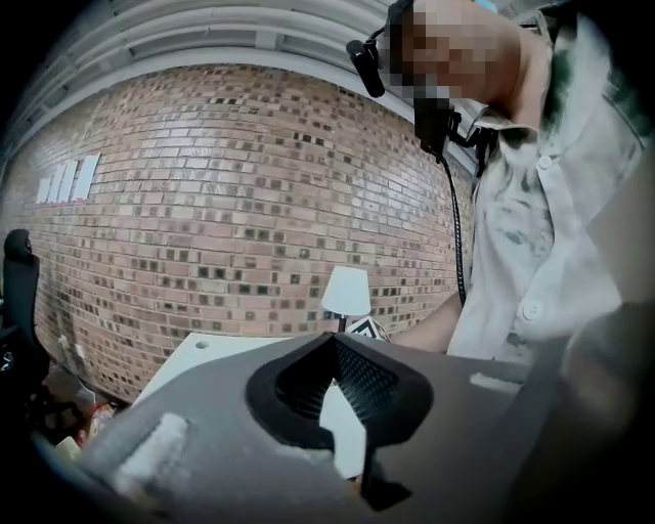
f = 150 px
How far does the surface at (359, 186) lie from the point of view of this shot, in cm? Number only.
78.2

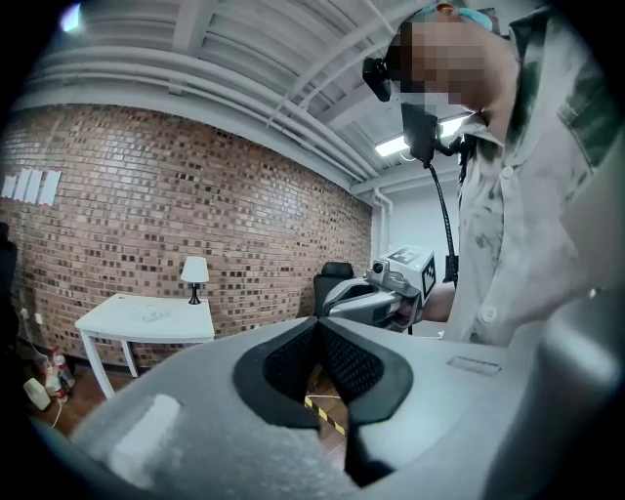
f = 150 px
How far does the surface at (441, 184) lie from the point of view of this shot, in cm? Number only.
183.4

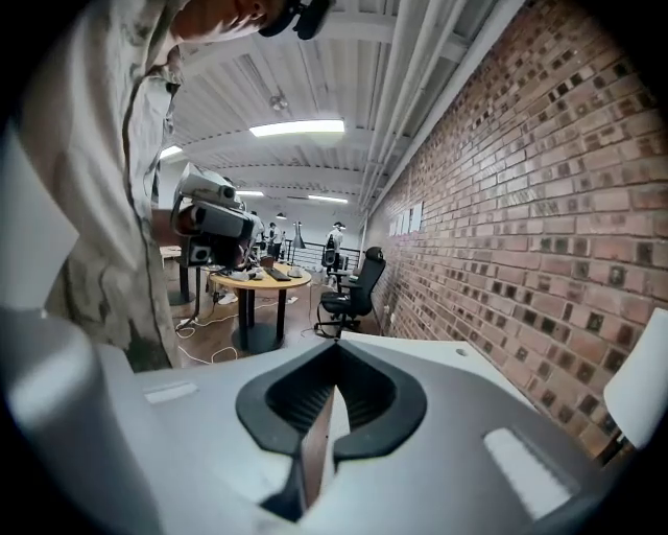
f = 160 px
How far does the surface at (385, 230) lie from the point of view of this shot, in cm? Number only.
272.9

